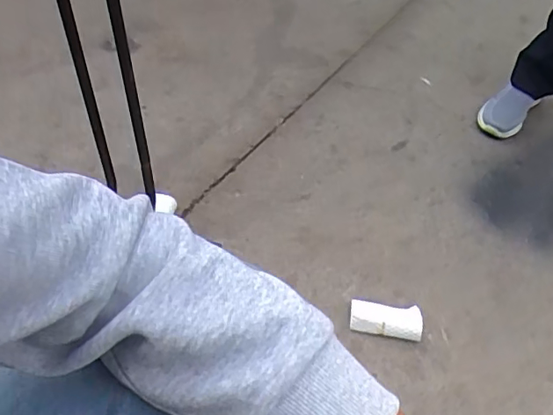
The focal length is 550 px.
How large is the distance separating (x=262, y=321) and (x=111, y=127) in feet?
3.653

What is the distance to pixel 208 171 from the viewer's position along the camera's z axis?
4.242 feet

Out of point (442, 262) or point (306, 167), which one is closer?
point (442, 262)

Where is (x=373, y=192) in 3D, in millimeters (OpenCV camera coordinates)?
(226, -36, 1273)

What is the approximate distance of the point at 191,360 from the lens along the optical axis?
302 millimetres

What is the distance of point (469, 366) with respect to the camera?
97.5 cm

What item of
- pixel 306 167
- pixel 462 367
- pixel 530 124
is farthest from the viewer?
pixel 530 124

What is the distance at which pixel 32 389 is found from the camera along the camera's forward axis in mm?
367

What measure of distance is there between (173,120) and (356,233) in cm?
51.9

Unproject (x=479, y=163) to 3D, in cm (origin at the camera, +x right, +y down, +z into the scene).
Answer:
(50.0, -10.7, 134.2)

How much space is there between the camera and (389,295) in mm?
1079

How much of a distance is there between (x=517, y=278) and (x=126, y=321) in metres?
0.991

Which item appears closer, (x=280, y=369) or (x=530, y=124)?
(x=280, y=369)

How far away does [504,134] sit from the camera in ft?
4.620

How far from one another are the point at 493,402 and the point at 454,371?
0.078 metres

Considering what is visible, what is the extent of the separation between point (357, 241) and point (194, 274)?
88.3cm

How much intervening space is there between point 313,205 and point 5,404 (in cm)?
90.1

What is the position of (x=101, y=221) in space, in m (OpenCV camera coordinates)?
(-0.099, 0.008, 0.309)

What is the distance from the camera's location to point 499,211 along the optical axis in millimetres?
1228

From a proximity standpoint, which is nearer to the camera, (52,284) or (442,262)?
(52,284)

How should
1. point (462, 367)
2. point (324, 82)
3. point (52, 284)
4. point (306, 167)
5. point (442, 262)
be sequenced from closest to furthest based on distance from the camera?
1. point (52, 284)
2. point (462, 367)
3. point (442, 262)
4. point (306, 167)
5. point (324, 82)

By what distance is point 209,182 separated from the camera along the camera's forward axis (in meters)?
1.256

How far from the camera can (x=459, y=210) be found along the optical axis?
121.7cm
